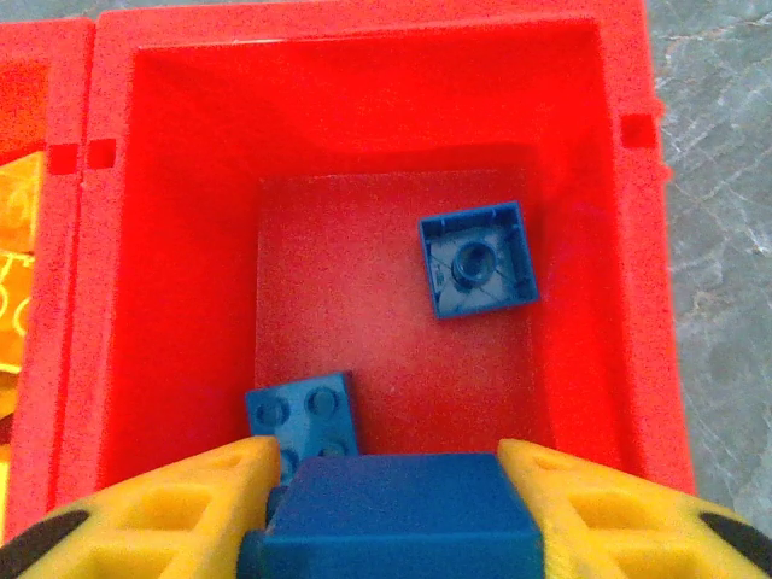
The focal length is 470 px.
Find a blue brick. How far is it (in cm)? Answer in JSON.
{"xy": [398, 532], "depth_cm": 6.2}
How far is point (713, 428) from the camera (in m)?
0.156
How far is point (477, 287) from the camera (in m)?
0.150
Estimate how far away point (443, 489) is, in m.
0.075
